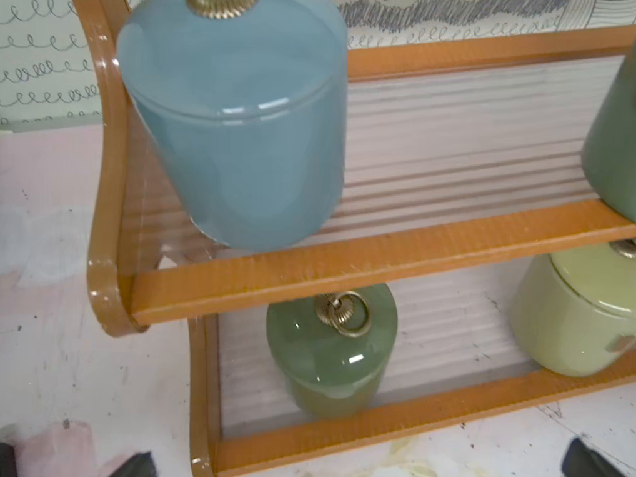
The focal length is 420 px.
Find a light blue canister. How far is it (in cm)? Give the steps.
Position in the image: (232, 47)
Opposite edges: (154, 143), (346, 54)
Size in pixels = √((346 − 154)² + (143 − 54)²) = 212 px
True size ≈ 6.7 cm
Depth = focal length × true size ÷ size in pixels = 420 × 6.7 ÷ 212 = 13.3 cm
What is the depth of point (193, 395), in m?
0.262
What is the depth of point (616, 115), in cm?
18.7
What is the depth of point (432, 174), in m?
0.217
